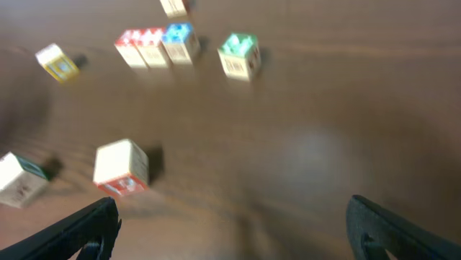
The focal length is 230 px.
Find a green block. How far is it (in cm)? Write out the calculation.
Pixel: (240, 42)
Edge pixels: (224, 43), (253, 46)
Size in pixels = √((253 − 224)² + (46 − 43)²) = 29 px
Physical size ≈ 3.0 cm
Distance from the camera = focal length × physical size ÷ size in pixels = 230 × 3.0 ÷ 29 = 23.8 cm
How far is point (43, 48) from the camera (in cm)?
38.0
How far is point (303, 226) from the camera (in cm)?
15.2
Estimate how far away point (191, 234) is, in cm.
16.4
